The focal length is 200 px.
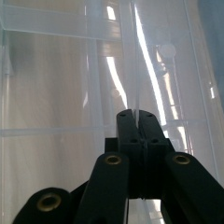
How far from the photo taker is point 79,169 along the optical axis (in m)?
0.27

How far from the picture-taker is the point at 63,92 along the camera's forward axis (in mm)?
285

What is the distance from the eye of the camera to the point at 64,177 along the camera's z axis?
263 millimetres

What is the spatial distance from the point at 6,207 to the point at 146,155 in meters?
0.23

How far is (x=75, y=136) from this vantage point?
0.914 ft

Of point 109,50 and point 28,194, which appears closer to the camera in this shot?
point 28,194

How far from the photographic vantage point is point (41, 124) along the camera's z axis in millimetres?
267

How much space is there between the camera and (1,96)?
256 mm

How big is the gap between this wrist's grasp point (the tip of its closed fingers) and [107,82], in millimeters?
198

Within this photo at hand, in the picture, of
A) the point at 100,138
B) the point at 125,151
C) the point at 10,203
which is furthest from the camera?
the point at 100,138

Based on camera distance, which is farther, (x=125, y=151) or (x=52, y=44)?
(x=52, y=44)

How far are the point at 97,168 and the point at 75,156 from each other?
0.702 feet

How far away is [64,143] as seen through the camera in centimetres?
27.2

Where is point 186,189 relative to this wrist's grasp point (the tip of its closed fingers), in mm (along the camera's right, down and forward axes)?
(9, 16, -55)

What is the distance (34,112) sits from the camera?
0.27 m

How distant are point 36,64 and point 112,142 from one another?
0.23 metres

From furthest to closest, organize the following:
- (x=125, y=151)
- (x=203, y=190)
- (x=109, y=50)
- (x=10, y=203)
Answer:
(x=109, y=50) → (x=10, y=203) → (x=125, y=151) → (x=203, y=190)

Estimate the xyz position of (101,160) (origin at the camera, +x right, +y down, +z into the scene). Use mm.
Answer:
(-4, 17, 71)

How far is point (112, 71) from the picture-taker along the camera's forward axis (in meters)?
0.31

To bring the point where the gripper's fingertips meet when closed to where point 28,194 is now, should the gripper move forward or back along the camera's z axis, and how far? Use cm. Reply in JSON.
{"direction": "forward", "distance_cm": 13.4}

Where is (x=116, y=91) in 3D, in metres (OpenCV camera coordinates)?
(0.006, -0.030, 0.302)

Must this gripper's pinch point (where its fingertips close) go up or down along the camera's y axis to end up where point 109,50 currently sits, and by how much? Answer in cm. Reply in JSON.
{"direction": "up", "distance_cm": 10.2}

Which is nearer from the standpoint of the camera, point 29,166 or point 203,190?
point 203,190

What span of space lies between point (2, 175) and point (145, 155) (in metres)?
0.22

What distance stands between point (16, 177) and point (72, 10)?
25.4 centimetres

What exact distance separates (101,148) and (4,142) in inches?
4.78

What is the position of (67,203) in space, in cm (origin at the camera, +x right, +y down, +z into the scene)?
(-1.2, 2.5, 5.6)
